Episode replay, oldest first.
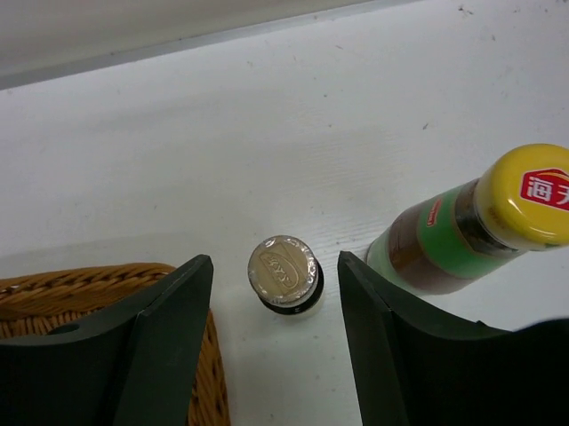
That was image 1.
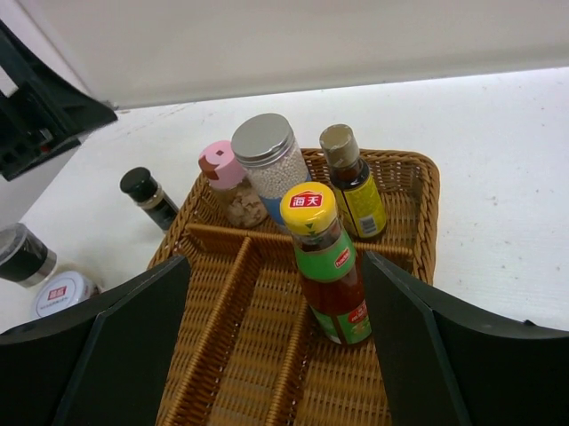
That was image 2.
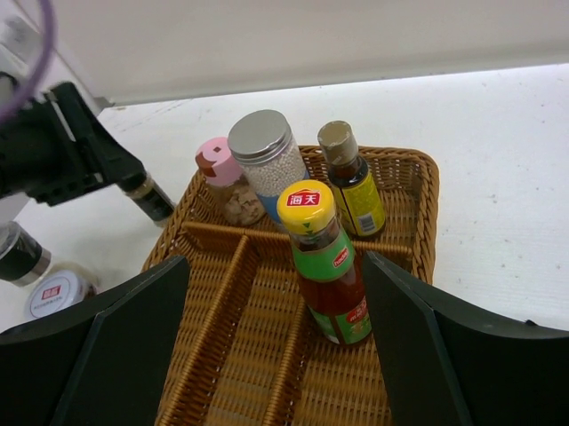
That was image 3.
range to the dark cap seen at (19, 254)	37 centimeters.
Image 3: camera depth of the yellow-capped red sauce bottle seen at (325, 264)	22 centimeters.
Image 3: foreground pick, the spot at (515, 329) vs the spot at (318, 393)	The spot at (515, 329).
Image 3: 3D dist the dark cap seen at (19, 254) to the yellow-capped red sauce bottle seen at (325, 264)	35 centimeters.
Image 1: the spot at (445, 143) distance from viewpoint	31 centimeters.
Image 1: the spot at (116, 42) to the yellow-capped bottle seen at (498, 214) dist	41 centimeters.
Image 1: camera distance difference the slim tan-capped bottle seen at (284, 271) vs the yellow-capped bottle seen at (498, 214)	3 centimeters.
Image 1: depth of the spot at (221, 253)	30 centimeters.
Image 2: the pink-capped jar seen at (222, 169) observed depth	38 centimeters.
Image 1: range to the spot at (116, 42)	38 centimeters.
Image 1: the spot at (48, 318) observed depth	28 centimeters.
